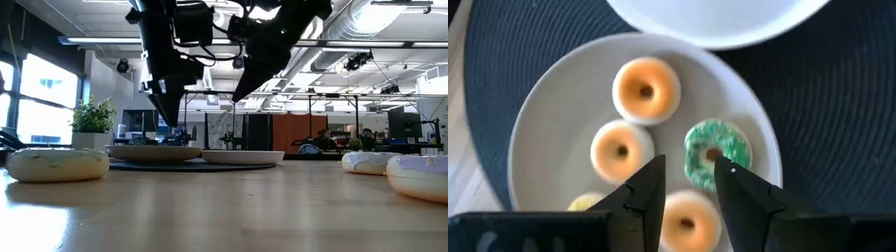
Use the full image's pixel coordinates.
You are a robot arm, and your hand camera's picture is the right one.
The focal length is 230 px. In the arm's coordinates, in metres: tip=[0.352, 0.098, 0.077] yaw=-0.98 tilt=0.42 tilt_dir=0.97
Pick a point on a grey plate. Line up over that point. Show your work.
Grey plate: at (553, 112)
Spot straight below the gripper: (700, 159)
Gap right in the picture ≈ -0.118 m
Gap up in the picture ≈ 0.036 m
Picture right, in the arm's axes = (cos(yaw), sin(yaw)) = (cos(-0.98), sin(-0.98)) = (0.557, -0.830)
Picture up, in the arm's axes = (-sin(yaw), cos(yaw)) = (0.830, 0.557)
Move = gap right · picture right + gap up · picture up = -0.118 · (0.557, -0.830) + 0.036 · (0.830, 0.557) = (-0.036, 0.118) m
Target = tip + move = (0.352, 0.098) + (-0.036, 0.118) = (0.316, 0.216) m
Distance to move = √((-0.036)² + 0.118²) = 0.123 m
Lined up to begin with (within 0.02 m)? 0.123 ≥ 0.02, so no
